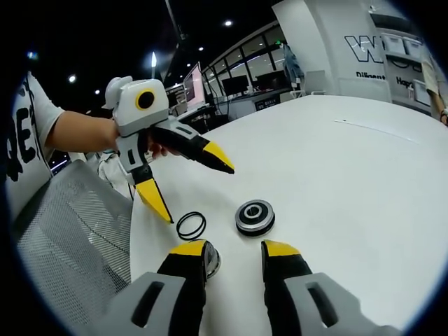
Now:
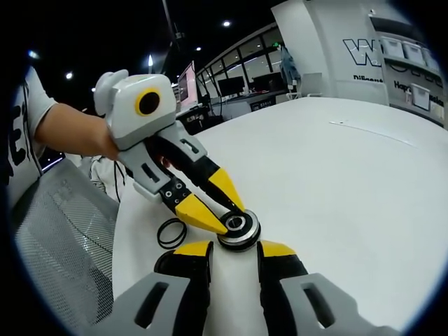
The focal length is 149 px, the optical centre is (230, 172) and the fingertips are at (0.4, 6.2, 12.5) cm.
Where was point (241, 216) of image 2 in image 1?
[258, 206]
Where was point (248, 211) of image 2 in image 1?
[263, 201]
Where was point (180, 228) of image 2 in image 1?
[199, 220]
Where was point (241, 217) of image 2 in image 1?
[258, 206]
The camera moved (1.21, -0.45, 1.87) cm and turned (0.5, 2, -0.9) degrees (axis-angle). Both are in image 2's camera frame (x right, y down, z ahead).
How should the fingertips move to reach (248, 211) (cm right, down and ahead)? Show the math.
In image 1: (263, 201)
Lens distortion: small
With the camera's turn undone = (263, 201) rotated by (-0.5, -2, 0.9) degrees = (257, 203)
Parallax in x = 257 - 248 = 9 px, too small to triangulate
Depth by eye ≈ 14.4 cm
Right of the camera = (x - centre x) · depth / focal length = (248 - 230) · 14.4 / 149 = 1.7 cm
Down from the camera = (y - centre y) · depth / focal length = (211 - 172) · 14.4 / 149 = 3.8 cm
Offset = (right, down, depth) - fingertips = (1.7, 3.8, 14.4) - (0.4, 6.2, 12.5) = (1.3, -2.4, 1.9) cm
Between the fingers? no
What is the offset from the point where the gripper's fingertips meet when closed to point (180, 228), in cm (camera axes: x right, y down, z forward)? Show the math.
In image 1: (199, 220)
Lens distortion: too large to triangulate
Depth by eye ≈ 17.4 cm
Right of the camera ≈ -6.5 cm
Down from the camera ≈ 7.3 cm
Offset = (right, down, depth) - fingertips = (-6.5, 7.3, 17.4) - (0.4, 6.2, 12.5) = (-6.9, 1.1, 4.9) cm
Between the fingers? no
